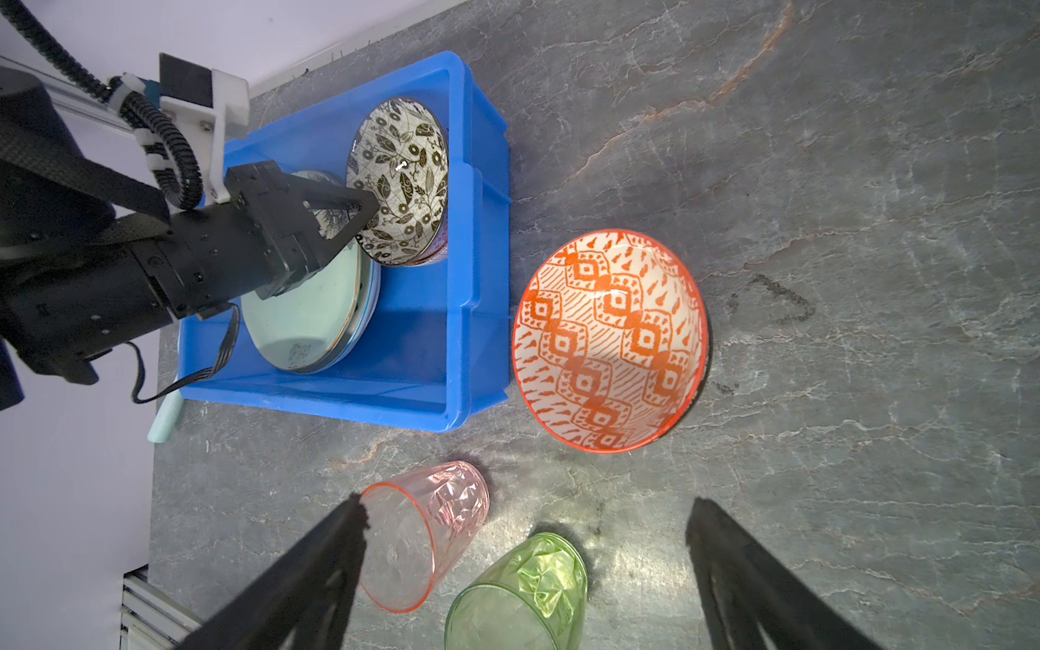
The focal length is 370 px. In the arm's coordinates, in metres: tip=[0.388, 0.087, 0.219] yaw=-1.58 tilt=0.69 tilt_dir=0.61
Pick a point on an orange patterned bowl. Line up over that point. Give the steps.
Orange patterned bowl: at (612, 319)
Going straight down, the gripper lands at: (616, 424)
Offset right in the picture ~ -0.010 m
Offset up in the picture ~ 0.059 m
Picture right, in the arm's axes = (cos(yaw), sin(yaw)) = (cos(-1.58), sin(-1.58)) = (-0.009, -1.000)
Picture up, in the arm's axes = (-sin(yaw), cos(yaw)) = (1.000, -0.009)
Move = offset right * picture right + offset up * picture up = -0.010 * (-0.009, -1.000) + 0.059 * (1.000, -0.009) = (0.059, 0.009) m
New position = tip + move = (0.388, 0.087) + (0.059, 0.009) = (0.447, 0.096) m
Distance to move = sqrt(0.059**2 + 0.009**2) = 0.060 m
Lined up already (within 0.02 m)? 0.060 >= 0.02, so no
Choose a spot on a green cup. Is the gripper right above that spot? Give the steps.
Green cup: at (521, 605)
Going straight down, the gripper lands at: (616, 424)
Offset right in the picture ~ -0.057 m
Offset up in the picture ~ -0.104 m
Picture right, in the arm's axes = (cos(yaw), sin(yaw)) = (cos(-1.58), sin(-1.58)) = (-0.009, -1.000)
Picture up, in the arm's axes = (-sin(yaw), cos(yaw)) = (1.000, -0.009)
Move = offset right * picture right + offset up * picture up = -0.057 * (-0.009, -1.000) + (-0.104) * (1.000, -0.009) = (-0.103, 0.058) m
New position = tip + move = (0.388, 0.087) + (-0.103, 0.058) = (0.285, 0.145) m
Distance to move = sqrt((-0.103)**2 + 0.058**2) = 0.118 m
Lined up (within 0.02 m)? 0.118 >= 0.02, so no
